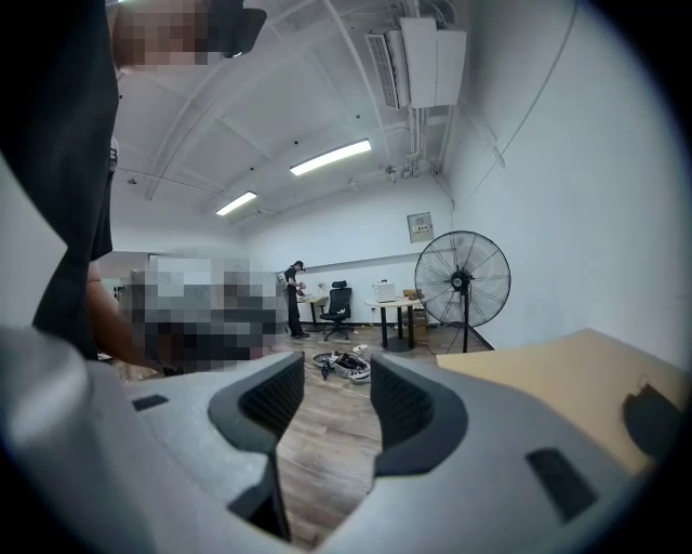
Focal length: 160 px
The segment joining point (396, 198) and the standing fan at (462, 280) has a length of 2.72 metres.
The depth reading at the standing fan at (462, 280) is 1.09 metres.
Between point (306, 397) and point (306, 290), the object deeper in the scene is point (306, 290).
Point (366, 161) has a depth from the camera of 2.78 metres.
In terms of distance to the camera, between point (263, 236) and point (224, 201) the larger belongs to point (263, 236).
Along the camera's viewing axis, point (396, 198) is 3.17 metres out.
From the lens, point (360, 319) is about 3.68 metres away.
